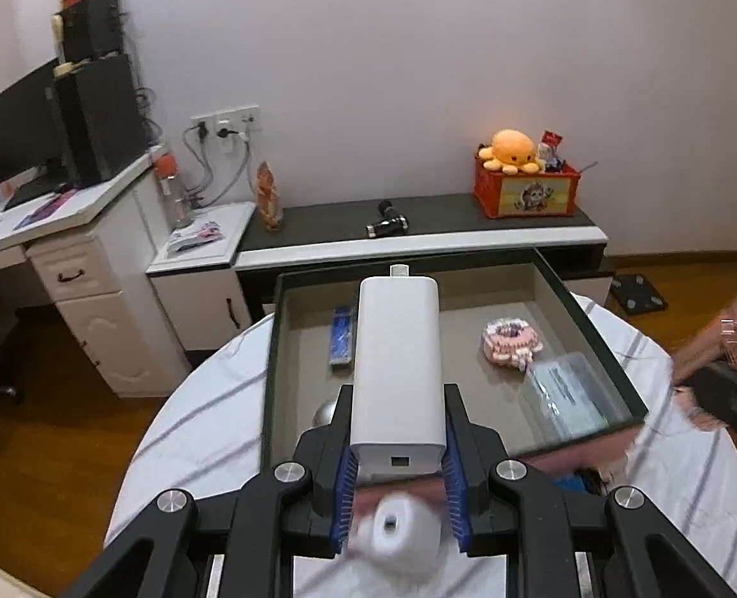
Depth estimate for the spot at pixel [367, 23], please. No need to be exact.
1.01 m
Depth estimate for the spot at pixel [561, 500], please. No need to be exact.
0.06 m
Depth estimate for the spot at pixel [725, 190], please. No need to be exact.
1.34 m
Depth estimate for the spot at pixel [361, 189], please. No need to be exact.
1.36 m
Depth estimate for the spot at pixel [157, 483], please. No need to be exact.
0.27 m
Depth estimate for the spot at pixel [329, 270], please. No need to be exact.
0.40 m
